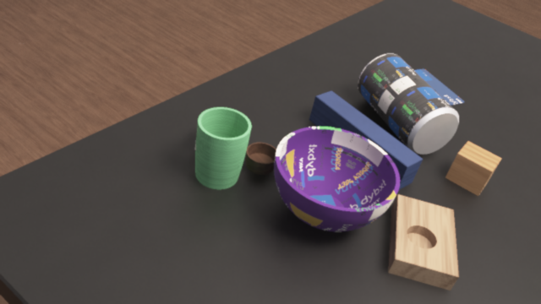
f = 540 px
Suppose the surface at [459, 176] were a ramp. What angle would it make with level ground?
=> About 90 deg
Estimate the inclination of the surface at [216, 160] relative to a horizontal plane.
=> About 88 deg
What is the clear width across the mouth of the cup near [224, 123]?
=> About 44 millimeters
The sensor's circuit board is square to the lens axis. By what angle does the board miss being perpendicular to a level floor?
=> About 39 deg
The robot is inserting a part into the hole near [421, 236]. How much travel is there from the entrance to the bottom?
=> About 11 millimeters
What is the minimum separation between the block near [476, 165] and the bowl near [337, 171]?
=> About 107 millimeters
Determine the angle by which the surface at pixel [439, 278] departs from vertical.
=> About 0 deg
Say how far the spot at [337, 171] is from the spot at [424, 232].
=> About 101 millimeters
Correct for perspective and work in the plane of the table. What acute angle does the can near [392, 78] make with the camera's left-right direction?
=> About 68 deg
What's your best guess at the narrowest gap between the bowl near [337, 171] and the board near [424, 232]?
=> About 20 millimeters
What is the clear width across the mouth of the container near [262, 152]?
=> About 30 millimeters
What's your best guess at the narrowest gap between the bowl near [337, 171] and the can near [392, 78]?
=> About 84 millimeters
